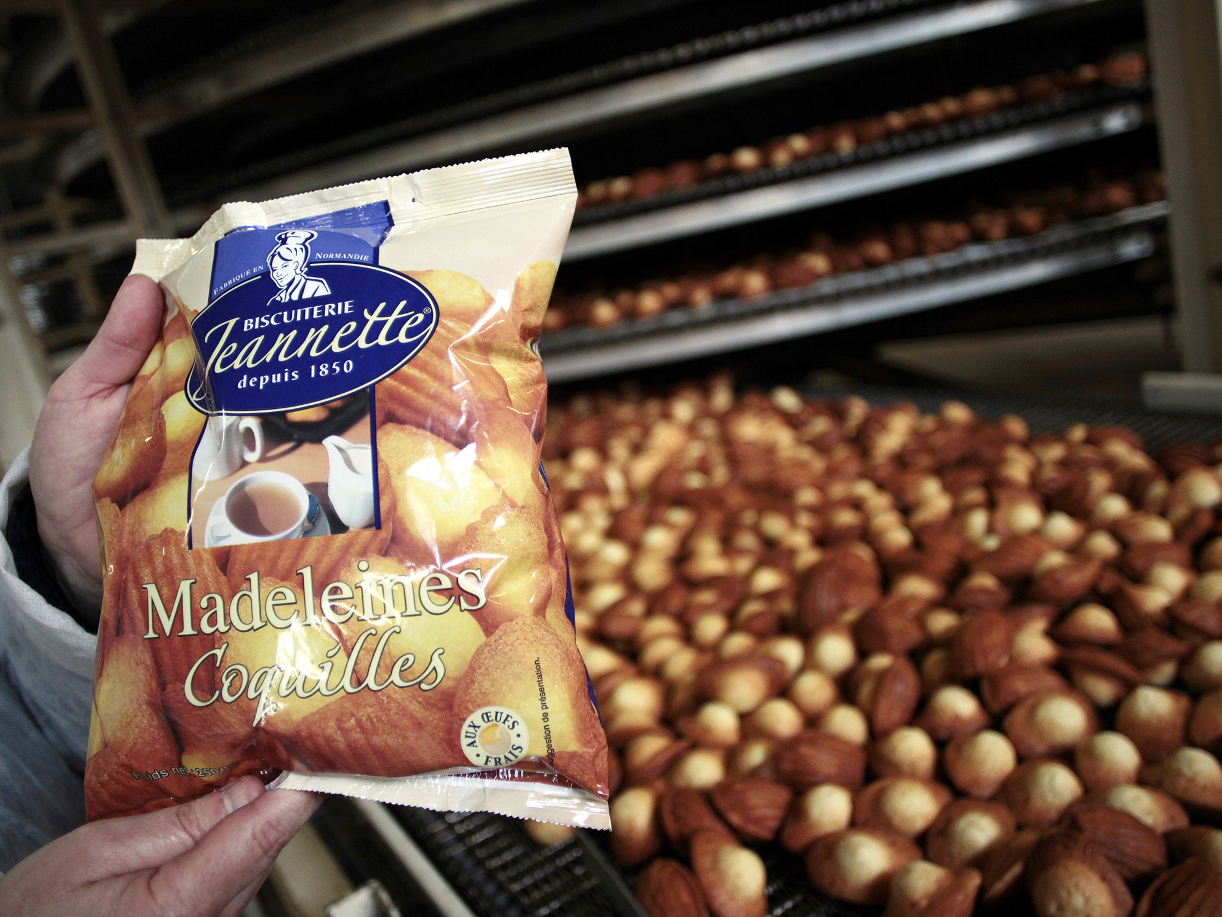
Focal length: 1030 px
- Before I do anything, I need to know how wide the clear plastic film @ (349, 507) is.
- 18.2 cm
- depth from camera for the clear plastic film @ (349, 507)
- 40.1 cm
